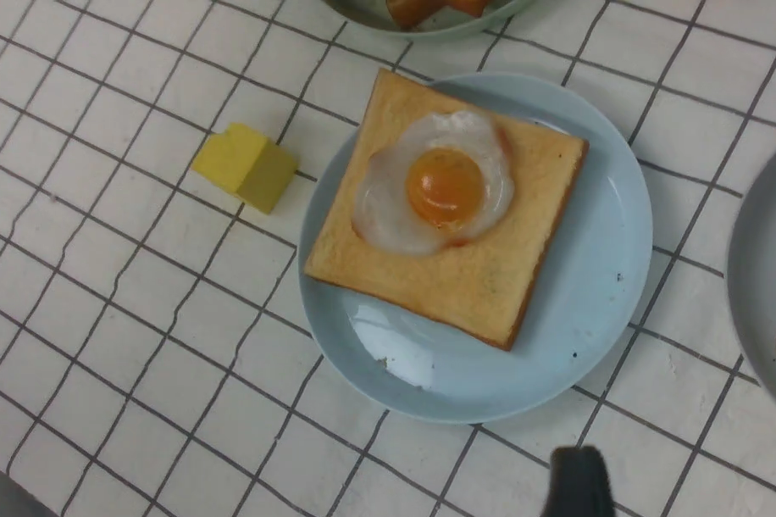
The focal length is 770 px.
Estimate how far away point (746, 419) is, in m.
0.352
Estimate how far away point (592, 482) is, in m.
0.100
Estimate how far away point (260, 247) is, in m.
0.455
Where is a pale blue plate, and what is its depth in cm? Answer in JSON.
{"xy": [418, 365], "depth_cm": 40.9}
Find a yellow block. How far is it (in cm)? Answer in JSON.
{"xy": [241, 162], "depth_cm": 43.0}
